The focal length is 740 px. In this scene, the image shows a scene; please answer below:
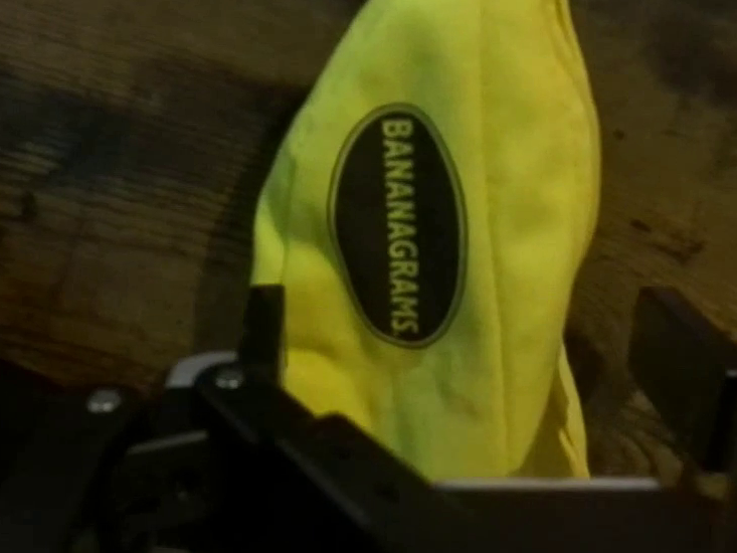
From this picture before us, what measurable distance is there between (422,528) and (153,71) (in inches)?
5.98

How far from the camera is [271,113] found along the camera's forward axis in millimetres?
197

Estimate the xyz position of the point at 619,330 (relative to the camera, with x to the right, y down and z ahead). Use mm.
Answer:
(73, 16, 220)

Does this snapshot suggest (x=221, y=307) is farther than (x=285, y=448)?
Yes

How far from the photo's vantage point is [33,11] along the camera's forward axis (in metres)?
0.185

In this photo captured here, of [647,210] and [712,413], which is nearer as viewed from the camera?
[712,413]

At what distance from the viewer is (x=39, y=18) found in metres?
0.186

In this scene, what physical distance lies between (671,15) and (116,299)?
17.1 cm

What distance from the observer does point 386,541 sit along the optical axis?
77 millimetres

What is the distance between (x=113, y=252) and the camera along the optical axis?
7.85 inches

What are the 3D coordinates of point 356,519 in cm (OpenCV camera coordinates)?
(-0.1, 2.6, 8.0)

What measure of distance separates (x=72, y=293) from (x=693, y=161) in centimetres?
17.7

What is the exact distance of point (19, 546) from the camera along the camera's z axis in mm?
80

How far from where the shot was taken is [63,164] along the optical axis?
0.635ft

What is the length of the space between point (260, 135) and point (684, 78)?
0.117 m

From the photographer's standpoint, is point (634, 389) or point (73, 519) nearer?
point (73, 519)

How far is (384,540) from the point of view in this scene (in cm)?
7.7
